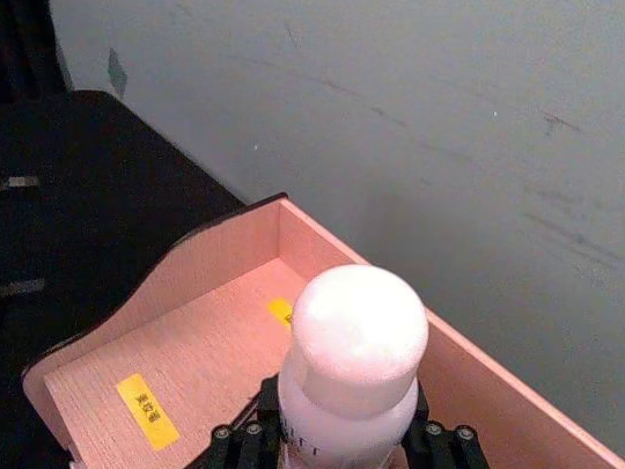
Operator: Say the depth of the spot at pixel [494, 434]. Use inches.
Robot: 9.3 inches
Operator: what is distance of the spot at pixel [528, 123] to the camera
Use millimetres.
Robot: 259 millimetres
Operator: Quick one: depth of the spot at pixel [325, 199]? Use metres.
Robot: 0.429 metres
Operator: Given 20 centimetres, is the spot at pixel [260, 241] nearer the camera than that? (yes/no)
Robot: no
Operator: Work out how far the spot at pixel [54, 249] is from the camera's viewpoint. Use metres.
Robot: 0.455 metres
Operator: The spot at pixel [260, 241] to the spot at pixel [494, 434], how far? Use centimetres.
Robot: 18.9 centimetres
